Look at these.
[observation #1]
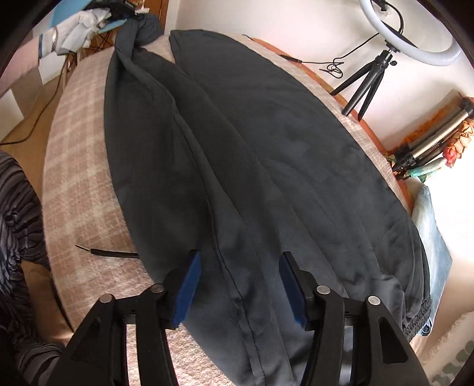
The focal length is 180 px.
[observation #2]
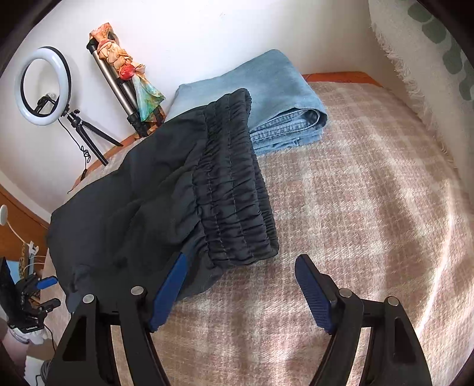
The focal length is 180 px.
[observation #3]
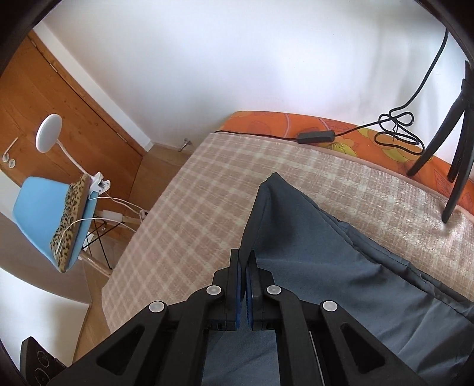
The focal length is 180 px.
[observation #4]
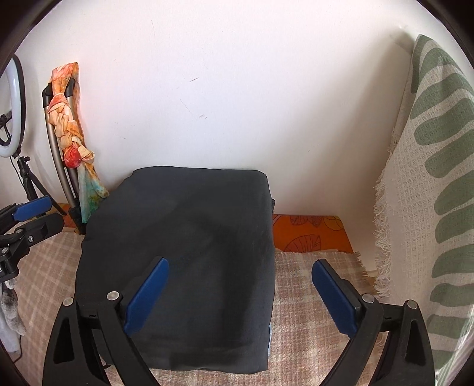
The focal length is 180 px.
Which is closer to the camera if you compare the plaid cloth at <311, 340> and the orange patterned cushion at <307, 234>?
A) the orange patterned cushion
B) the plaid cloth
B
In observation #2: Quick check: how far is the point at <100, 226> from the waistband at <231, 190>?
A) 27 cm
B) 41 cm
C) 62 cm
A
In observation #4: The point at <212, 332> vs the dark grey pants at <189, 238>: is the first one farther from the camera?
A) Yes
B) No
B
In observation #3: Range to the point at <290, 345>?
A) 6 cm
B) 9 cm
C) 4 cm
C
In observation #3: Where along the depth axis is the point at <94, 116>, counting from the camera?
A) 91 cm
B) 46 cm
A
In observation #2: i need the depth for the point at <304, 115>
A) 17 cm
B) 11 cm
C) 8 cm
A
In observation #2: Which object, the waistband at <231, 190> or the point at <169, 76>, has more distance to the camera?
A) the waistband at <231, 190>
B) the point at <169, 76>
B
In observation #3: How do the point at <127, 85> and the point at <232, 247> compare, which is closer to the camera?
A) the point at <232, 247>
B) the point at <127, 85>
A
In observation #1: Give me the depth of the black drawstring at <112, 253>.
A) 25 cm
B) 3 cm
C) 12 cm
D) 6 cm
C
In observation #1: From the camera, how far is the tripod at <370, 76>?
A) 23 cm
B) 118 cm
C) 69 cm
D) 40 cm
A
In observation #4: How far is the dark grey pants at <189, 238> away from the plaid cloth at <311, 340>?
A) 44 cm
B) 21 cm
B
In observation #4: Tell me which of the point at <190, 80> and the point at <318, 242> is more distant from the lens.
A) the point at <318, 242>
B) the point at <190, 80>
A
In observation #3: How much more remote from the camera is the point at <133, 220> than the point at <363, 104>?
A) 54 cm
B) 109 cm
A
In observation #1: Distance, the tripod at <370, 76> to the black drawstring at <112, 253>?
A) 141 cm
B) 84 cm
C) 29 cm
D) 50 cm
D
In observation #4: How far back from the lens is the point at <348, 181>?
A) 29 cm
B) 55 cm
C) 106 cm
A
